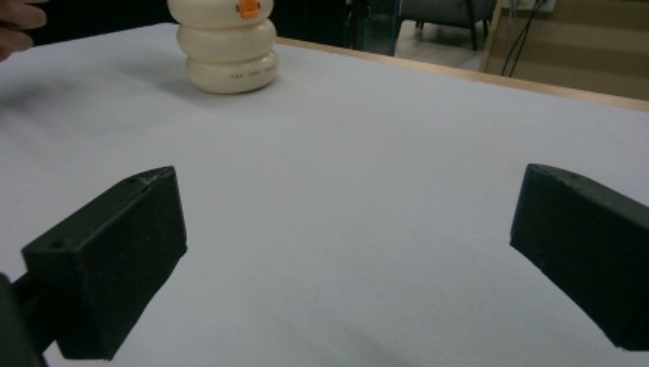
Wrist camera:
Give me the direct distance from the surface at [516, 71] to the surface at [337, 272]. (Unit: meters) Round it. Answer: I'd say 1.47 m.
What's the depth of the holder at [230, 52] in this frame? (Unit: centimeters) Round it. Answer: Its depth is about 33 cm.
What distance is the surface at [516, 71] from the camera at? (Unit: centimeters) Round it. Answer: Roughly 133 cm from the viewpoint.
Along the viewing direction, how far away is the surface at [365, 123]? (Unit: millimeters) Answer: 300 mm, roughly.
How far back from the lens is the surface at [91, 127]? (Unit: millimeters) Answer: The camera is 299 mm from the surface at [91, 127].
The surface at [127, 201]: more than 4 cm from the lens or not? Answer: Yep.
